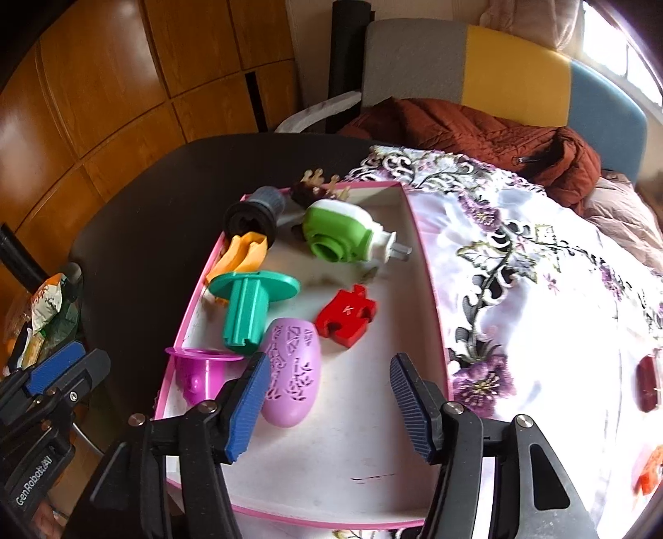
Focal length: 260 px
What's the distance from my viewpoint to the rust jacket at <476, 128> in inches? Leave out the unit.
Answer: 19.8
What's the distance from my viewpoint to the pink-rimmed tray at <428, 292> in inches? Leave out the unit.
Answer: 7.0
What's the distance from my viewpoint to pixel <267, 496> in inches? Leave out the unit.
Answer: 4.8
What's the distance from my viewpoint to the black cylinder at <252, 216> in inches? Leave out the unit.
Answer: 9.1
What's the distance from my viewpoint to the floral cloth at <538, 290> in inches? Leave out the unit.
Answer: 7.3
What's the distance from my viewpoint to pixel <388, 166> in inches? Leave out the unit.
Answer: 12.8
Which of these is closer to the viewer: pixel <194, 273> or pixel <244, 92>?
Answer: pixel <194, 273>
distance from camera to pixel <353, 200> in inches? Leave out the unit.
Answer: 10.8
